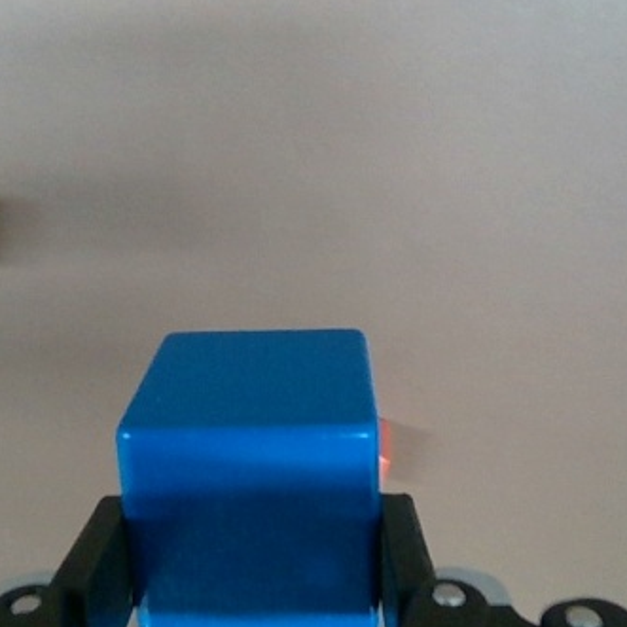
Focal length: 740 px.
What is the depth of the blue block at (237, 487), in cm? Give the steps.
Physical size: about 4.9 cm
Opposite edges: (124, 490), (378, 484)
Size in the image = sqrt((378 - 124)^2 + (490 - 484)^2) = 254 px
Depth = focal length * physical size / size in the image = 740 * 4.9 / 254 = 14.3 cm
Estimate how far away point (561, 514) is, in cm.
57.7
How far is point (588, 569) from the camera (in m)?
0.595
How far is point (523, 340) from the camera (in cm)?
52.6
